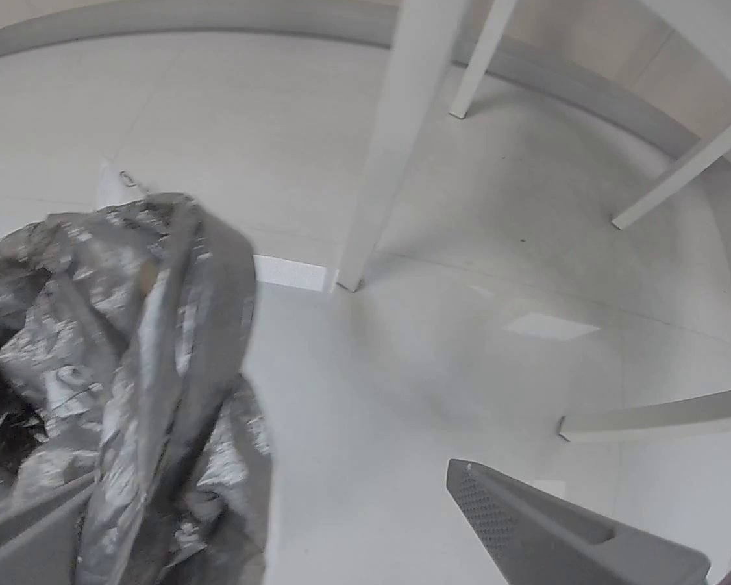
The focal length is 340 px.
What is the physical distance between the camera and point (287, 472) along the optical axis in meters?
0.32

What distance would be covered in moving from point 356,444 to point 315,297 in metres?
0.17

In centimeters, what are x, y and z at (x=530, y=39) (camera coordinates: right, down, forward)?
(30.7, -42.7, 48.9)

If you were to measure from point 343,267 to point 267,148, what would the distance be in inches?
9.16

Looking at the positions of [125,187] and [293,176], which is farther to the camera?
[293,176]

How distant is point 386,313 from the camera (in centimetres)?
39.5

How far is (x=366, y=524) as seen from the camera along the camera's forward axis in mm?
316

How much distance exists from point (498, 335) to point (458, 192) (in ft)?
0.67

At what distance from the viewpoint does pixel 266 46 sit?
53.5 centimetres

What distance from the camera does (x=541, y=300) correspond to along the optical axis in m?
0.45

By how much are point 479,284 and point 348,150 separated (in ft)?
0.84

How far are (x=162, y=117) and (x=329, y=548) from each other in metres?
0.64

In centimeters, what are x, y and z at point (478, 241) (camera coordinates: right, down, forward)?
(15.4, -6.7, 45.6)

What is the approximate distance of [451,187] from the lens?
48.0 cm

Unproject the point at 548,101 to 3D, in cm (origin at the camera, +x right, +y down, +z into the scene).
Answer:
(39.1, -38.2, 61.9)

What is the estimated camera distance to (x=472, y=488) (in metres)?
0.09

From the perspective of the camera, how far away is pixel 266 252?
0.39 metres

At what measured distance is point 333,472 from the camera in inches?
12.84

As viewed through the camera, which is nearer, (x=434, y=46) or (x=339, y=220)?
(x=434, y=46)

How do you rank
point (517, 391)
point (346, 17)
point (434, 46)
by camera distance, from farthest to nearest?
point (346, 17), point (517, 391), point (434, 46)

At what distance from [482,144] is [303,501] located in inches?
22.17

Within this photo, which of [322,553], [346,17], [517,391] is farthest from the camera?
[346,17]

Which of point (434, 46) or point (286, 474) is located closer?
point (434, 46)
